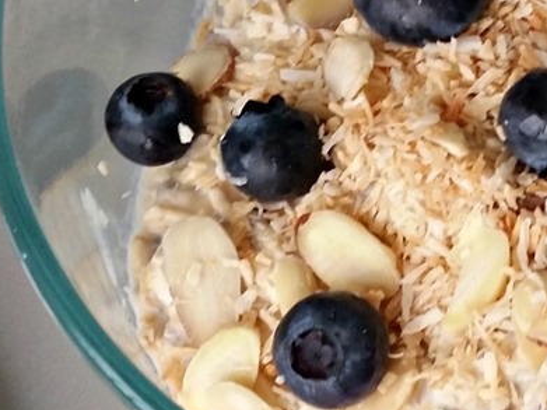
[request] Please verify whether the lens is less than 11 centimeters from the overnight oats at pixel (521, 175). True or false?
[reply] False.
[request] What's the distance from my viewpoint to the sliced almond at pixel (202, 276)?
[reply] ~24.2 centimeters.
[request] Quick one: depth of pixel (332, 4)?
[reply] ~25.2 centimeters.
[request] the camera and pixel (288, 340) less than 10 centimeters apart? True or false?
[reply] False.
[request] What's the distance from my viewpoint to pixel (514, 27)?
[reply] ~23.7 centimeters.
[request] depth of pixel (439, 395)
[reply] ~23.2 centimeters.
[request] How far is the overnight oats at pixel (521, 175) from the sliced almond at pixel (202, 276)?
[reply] ~4.4 centimeters.
